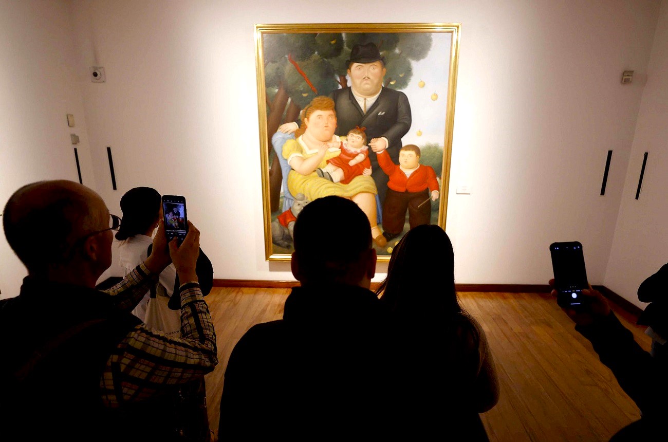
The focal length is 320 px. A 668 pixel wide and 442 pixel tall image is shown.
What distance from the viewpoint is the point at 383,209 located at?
2.98 meters

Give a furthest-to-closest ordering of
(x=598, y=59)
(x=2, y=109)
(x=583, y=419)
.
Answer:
1. (x=598, y=59)
2. (x=2, y=109)
3. (x=583, y=419)

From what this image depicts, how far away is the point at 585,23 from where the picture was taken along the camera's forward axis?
2.55 meters

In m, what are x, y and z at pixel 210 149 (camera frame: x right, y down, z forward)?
(-1.12, -0.65, 2.91)

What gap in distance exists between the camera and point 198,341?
32.6 inches

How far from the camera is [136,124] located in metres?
2.87

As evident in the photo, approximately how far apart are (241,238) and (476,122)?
2410 millimetres

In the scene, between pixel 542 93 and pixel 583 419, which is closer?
pixel 583 419

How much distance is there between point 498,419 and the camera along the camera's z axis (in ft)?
5.91

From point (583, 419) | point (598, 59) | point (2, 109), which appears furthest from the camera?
point (598, 59)

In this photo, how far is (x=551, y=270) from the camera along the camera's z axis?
309cm

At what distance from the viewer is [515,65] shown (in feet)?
8.66

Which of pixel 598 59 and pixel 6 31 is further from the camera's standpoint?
pixel 598 59

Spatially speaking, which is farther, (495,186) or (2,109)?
(495,186)

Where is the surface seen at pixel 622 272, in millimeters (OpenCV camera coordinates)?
(2604, 461, 2887)

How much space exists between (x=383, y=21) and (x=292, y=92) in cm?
92

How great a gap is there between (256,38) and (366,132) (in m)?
1.18

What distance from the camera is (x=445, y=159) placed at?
111 inches

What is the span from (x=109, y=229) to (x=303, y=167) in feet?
7.01

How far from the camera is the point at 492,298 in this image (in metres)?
3.11

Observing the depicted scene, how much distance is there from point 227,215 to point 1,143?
5.30 feet

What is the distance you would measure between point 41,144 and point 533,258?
4.38 meters

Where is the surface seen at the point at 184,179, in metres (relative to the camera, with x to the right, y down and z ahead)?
(-1.39, -0.39, 2.99)
